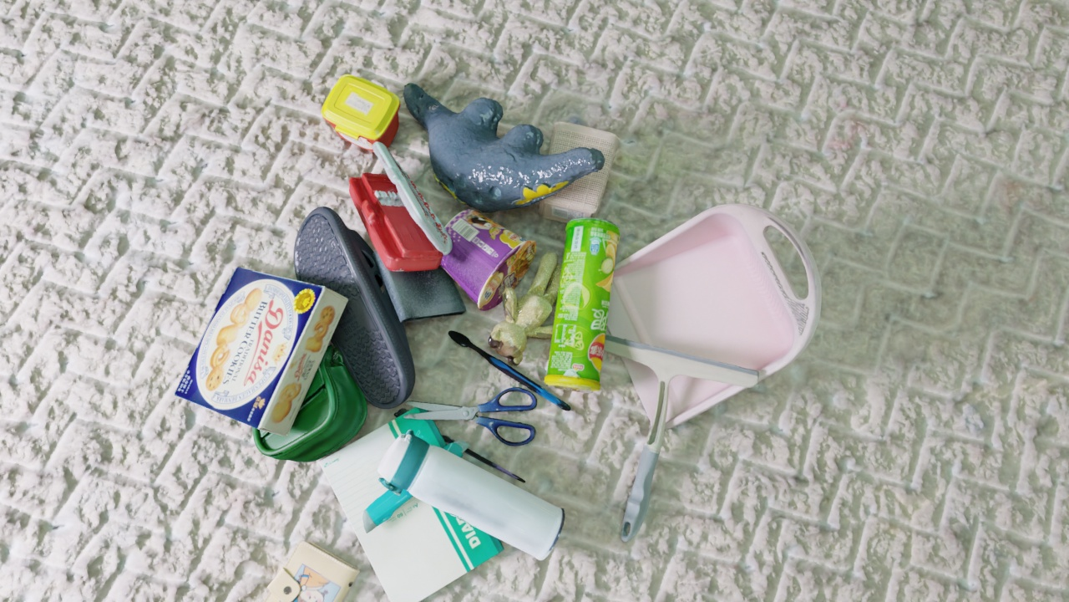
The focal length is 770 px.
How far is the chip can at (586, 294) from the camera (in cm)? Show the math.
Edges: (594, 218), (572, 389)
Actual size parallel to the image plane ≈ 22.0 cm
Apparent size = √((594 - 572)² + (389 - 218)²) = 172 px
Distance = focal length · actual size / apparent size = 770 · 22.0 / 172 = 98.5 cm
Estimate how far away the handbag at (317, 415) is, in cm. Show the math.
Edges: (343, 359), (258, 450)
Actual size parallel to the image plane ≈ 15.2 cm
Apparent size = √((343 - 258)² + (450 - 359)²) = 125 px
Distance = focal length · actual size / apparent size = 770 · 15.2 / 125 = 93.6 cm
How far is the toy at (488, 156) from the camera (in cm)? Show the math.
Edges: (404, 85), (591, 173)
Actual size parallel to the image plane ≈ 27.1 cm
Apparent size = √((591 - 404)² + (173 - 85)²) = 207 px
Distance = focal length · actual size / apparent size = 770 · 27.1 / 207 = 100.8 cm
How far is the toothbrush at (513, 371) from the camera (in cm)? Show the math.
Edges: (449, 331), (568, 410)
Actual size parallel to the image plane ≈ 18.7 cm
Apparent size = √((568 - 449)² + (410 - 331)²) = 143 px
Distance = focal length · actual size / apparent size = 770 · 18.7 / 143 = 100.7 cm
